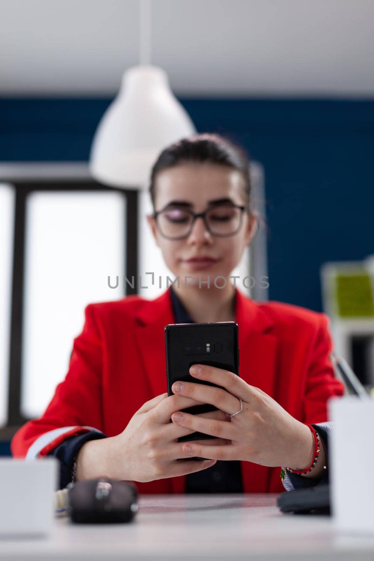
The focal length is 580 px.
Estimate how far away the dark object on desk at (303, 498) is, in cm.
54.4
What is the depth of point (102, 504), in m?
0.488
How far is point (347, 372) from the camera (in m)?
0.757
